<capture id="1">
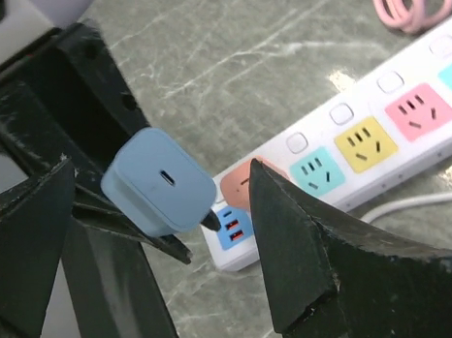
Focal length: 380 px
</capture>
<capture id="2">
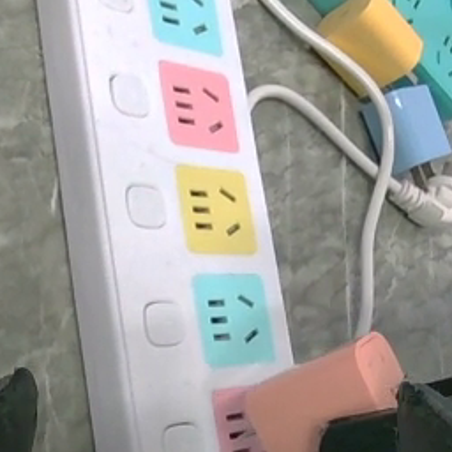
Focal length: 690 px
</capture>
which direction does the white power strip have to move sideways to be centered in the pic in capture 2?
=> Right.
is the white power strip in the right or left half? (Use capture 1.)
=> Right.
